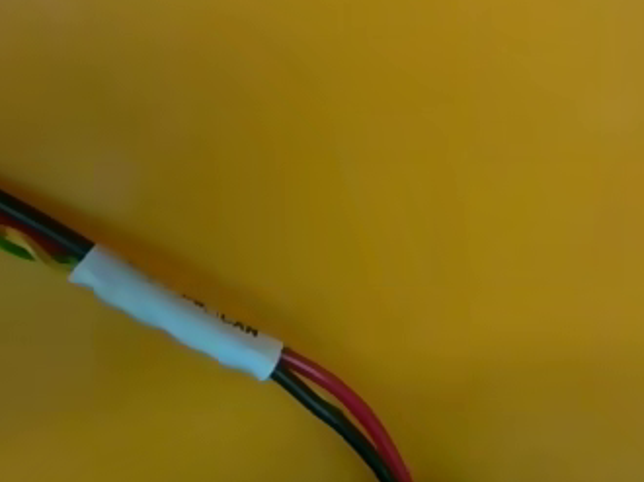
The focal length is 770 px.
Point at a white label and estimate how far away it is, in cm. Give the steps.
Pixel: (114, 281)
Opposite edges: (80, 263), (273, 365)
Size in the image = sqrt((273 - 80)**2 + (365 - 263)**2) = 218 px
Real size ~ 2.5 cm
Distance = focal length * real size / size in the image = 770 * 2.5 / 218 = 8.8 cm
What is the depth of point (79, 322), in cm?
9.2
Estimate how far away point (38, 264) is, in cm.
8.8
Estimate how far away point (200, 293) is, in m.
0.09
